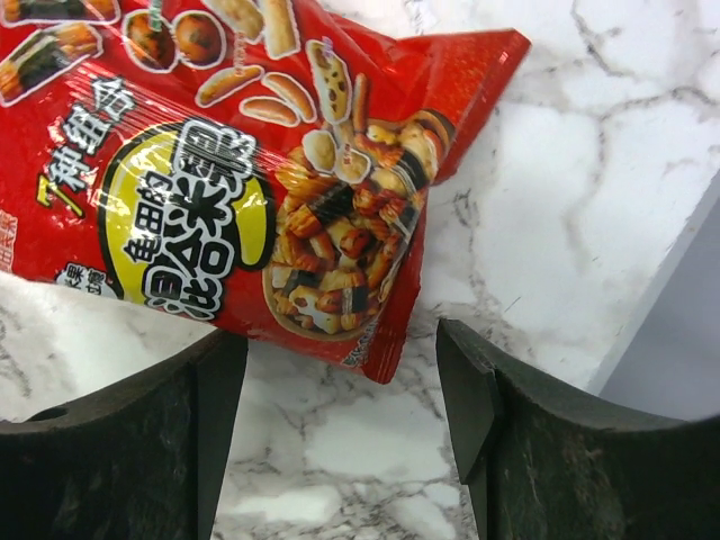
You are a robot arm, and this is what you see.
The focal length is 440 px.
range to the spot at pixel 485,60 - 5 in
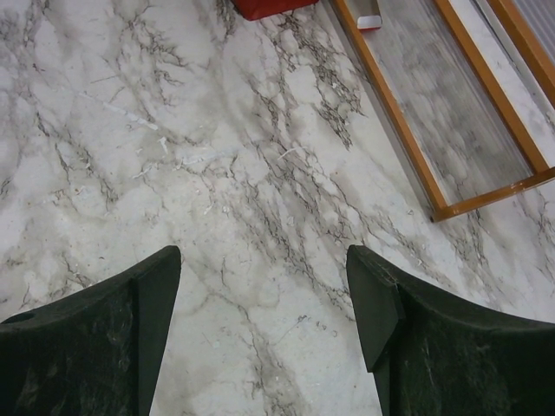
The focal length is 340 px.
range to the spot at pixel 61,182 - 13 in
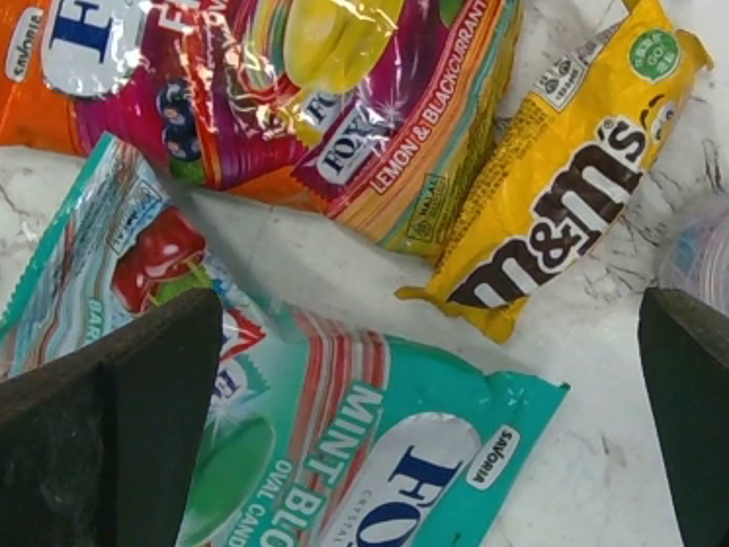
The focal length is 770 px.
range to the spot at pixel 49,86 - 9 in
